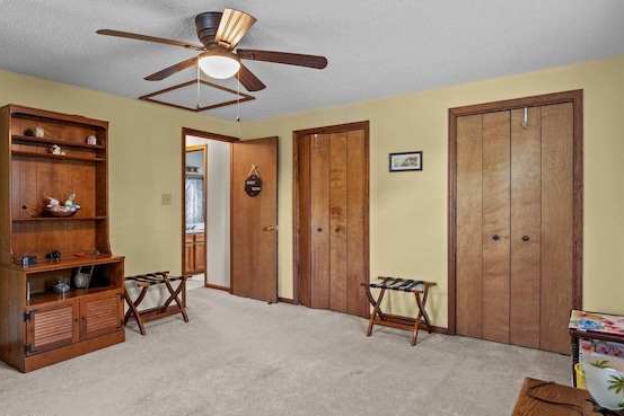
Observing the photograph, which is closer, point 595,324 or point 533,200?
point 595,324

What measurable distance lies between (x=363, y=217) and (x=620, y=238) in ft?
7.22

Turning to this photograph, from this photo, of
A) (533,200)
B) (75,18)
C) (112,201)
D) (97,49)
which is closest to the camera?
(75,18)

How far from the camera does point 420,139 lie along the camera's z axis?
3.92 meters

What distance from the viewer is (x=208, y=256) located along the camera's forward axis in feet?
19.6

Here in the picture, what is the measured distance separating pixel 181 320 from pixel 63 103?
2401mm

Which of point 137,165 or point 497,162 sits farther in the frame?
point 137,165

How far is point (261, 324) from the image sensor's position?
13.4 ft

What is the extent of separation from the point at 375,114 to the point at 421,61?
3.80 feet

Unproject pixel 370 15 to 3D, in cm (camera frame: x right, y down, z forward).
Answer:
(34, -113, 232)

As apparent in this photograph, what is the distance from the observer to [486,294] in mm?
3578

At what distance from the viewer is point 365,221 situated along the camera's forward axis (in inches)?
169

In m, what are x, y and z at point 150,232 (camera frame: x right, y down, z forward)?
(-1.76, 0.27, 4.37)

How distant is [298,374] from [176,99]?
302 centimetres

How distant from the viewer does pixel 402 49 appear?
2.83 metres

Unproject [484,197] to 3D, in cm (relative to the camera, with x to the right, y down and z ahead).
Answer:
(155, -9, 358)

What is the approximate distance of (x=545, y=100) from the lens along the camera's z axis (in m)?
3.27

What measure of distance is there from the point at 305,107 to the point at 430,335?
277cm

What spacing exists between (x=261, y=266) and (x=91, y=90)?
2.70 metres

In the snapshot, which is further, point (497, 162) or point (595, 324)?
point (497, 162)

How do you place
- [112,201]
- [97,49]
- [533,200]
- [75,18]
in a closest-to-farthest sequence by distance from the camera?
[75,18] < [97,49] < [533,200] < [112,201]

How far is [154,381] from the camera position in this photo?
2.78 m

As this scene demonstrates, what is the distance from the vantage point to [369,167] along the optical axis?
4254mm
